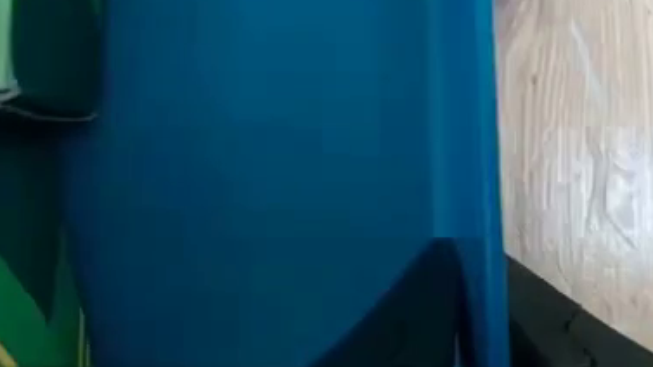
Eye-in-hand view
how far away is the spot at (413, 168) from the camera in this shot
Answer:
12.3 cm.
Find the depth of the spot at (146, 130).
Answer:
13.7 cm.
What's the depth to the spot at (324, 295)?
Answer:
12.5 cm.
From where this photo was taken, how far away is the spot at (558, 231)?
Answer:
11.4 cm.
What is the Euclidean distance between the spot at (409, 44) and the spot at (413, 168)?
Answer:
2.9 cm.
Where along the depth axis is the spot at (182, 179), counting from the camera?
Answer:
13.4 cm.
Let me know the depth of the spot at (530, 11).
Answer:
11.9 cm.
